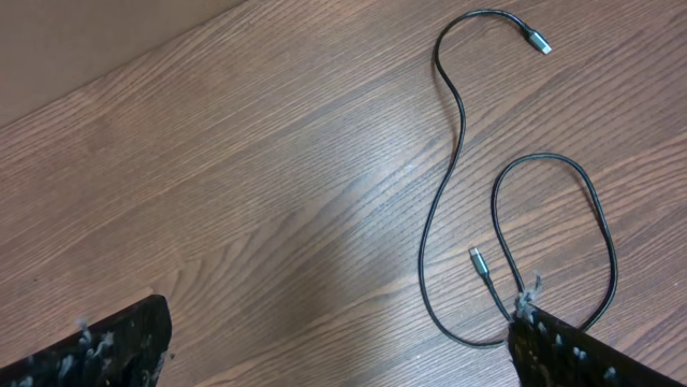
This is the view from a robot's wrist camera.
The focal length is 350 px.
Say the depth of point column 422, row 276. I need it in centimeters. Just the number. 38.3
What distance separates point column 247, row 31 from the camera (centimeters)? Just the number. 41.8
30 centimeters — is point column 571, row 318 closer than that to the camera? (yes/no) No
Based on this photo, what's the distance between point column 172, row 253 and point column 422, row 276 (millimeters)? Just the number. 285
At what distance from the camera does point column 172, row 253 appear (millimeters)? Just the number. 399
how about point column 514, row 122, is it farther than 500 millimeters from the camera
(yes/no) No
